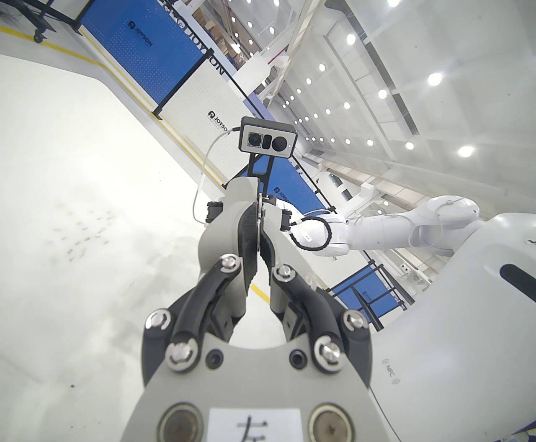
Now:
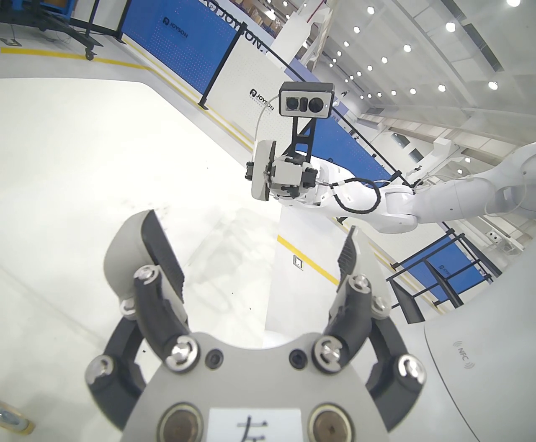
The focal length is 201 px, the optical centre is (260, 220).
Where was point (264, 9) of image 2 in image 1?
[230, 41]
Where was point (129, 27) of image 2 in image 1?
[89, 20]
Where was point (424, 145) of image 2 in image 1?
[353, 187]
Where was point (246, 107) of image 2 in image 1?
[202, 126]
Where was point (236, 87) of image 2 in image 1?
[195, 105]
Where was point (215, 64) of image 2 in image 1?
[176, 78]
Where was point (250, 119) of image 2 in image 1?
[205, 138]
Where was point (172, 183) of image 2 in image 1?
[119, 192]
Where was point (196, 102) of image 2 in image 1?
[150, 110]
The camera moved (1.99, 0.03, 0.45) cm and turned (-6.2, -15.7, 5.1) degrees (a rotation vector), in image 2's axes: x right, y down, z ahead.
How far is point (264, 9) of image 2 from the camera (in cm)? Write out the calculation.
In image 1: (230, 41)
Lens distortion: too large to triangulate
Depth ~ 535.5 cm
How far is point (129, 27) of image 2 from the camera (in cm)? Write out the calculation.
In image 1: (89, 20)
Lens distortion: too large to triangulate
Depth ~ 243.0 cm
